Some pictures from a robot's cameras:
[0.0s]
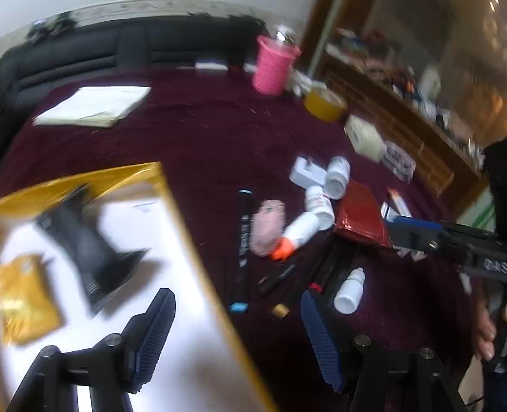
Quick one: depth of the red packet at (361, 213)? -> Approx. 11.2 inches.
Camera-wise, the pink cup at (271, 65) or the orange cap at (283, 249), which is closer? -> The orange cap.
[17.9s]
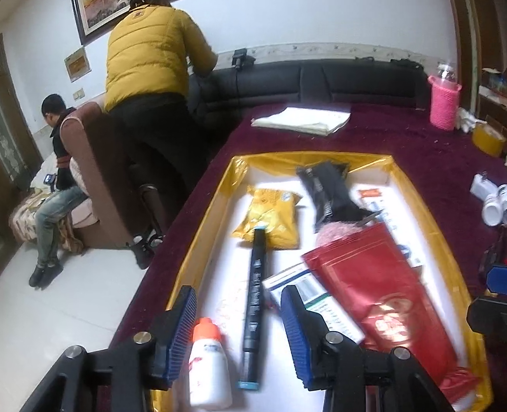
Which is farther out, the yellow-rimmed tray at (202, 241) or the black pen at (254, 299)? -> The yellow-rimmed tray.
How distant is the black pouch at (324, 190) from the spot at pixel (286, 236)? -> Approx. 2.5 inches.
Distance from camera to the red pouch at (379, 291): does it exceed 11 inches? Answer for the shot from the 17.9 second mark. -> No.
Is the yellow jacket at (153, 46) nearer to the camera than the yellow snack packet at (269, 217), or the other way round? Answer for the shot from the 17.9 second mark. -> The yellow snack packet.
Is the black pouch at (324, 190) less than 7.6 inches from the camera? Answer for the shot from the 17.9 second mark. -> No.
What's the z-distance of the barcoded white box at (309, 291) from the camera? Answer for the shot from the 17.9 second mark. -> Approx. 6.0 inches.
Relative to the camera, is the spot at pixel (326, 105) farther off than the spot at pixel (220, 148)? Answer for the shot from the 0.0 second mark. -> Yes.
